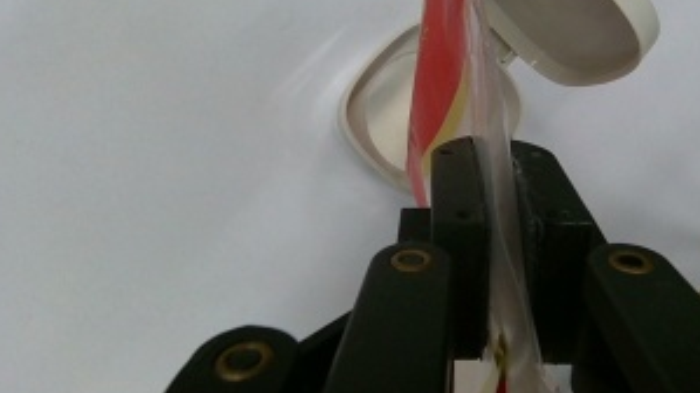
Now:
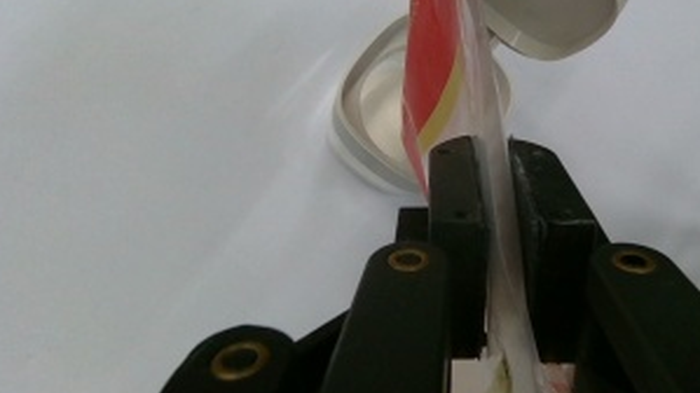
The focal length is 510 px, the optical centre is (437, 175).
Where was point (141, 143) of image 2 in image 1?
[144, 116]
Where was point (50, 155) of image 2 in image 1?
[52, 122]
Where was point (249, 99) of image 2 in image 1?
[255, 77]
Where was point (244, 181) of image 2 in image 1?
[246, 160]
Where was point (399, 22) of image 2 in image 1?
[411, 30]
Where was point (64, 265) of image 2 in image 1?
[66, 232]
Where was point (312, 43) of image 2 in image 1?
[323, 22]
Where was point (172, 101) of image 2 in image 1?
[176, 74]
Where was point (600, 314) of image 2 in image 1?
on the gripper
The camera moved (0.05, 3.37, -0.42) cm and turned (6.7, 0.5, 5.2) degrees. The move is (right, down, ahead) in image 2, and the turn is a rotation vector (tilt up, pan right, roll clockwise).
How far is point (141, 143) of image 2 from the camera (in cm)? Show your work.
Match in image 1: (144, 116)
Lens distortion: small
Corrected for the turn = (144, 116) rotated by (-6.7, -0.5, -5.2) degrees = (138, 203)
Shift in y = 203 - 143 = 60 px
Pixels from centre = 203 - 175 = 28 px
Depth = (focal length · move down - pixels from centre · move ahead) / shift = (510 · 3.37 - 28 · (-0.42)) / 60 = (1718.7 - (-11.76)) / 60 = 1730.46 / 60 = 28.8 cm
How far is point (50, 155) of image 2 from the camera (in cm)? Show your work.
Match in image 1: (52, 122)
Lens distortion: small
Corrected for the turn = (52, 122) rotated by (-6.7, -0.5, -5.2) degrees = (45, 217)
Shift in y = 217 - 155 = 62 px
Pixels from centre = 217 - 175 = 42 px
Depth = (focal length · move down - pixels from centre · move ahead) / shift = (510 · 3.37 - 42 · (-0.42)) / 62 = (1718.7 - (-17.64)) / 62 = 1736.34 / 62 = 28.0 cm
